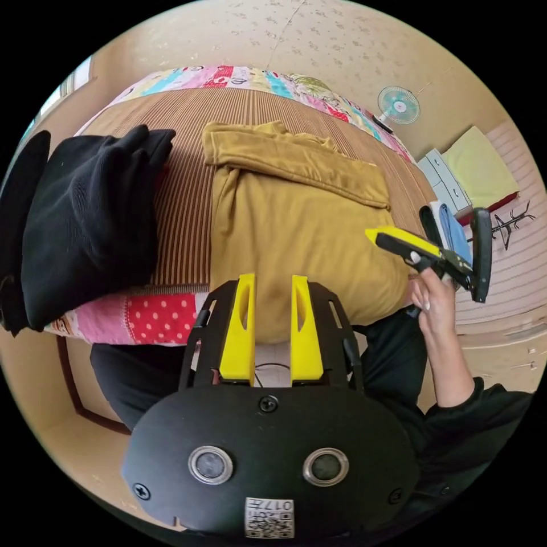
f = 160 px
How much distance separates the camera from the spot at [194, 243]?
19.6 centimetres
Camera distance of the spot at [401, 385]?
25.4 centimetres
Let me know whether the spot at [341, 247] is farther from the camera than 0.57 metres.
no
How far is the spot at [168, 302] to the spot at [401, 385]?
48.8 centimetres
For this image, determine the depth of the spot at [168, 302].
17.3 centimetres
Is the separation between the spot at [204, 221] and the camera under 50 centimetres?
yes
